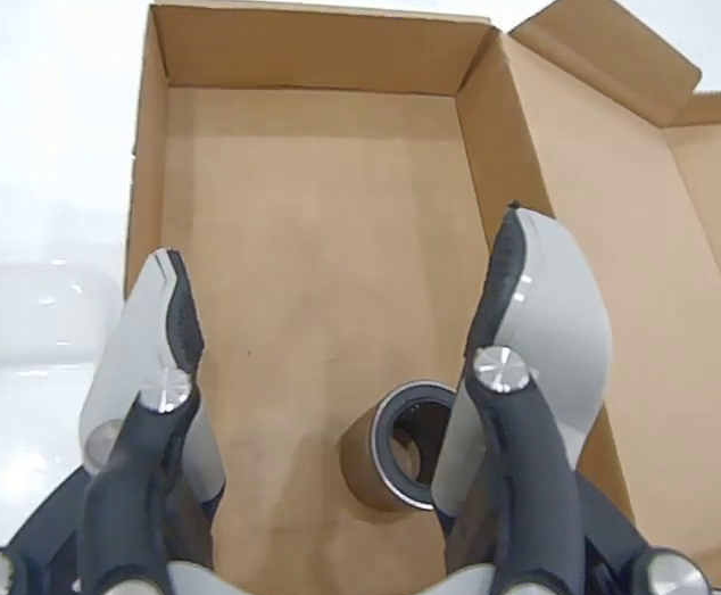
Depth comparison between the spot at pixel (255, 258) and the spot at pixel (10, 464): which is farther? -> The spot at pixel (255, 258) is farther.
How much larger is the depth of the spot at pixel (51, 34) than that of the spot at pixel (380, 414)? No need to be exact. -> Approximately 0.13 m.
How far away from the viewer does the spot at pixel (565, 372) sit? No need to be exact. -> I'd estimate 0.10 m.
